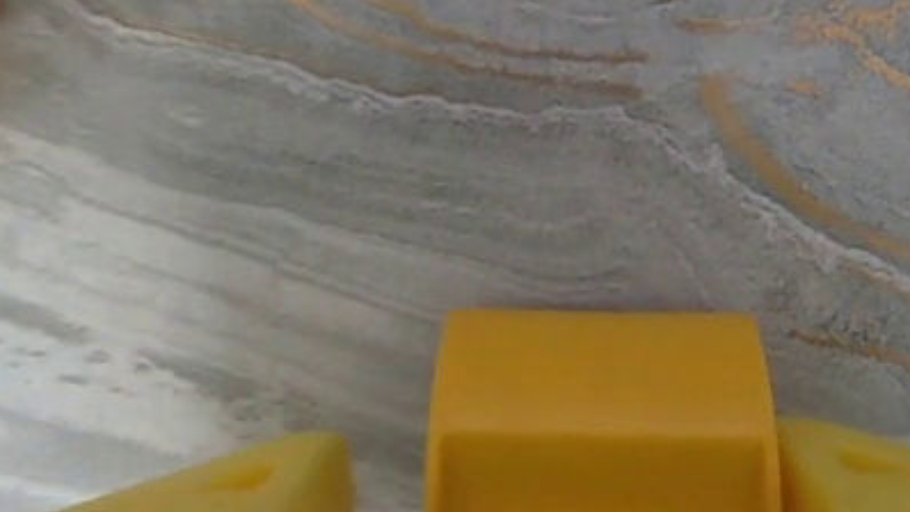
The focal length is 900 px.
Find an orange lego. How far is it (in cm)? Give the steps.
Pixel: (597, 494)
Opposite edges: (426, 493), (780, 493)
Size in pixels = 780 - 426 = 354 px
Real size ≈ 3.1 cm
Distance from the camera = focal length * real size / size in pixels = 900 * 3.1 / 354 = 7.9 cm
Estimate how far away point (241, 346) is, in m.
0.100
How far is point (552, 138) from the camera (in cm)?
9.4
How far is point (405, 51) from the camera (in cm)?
9.2
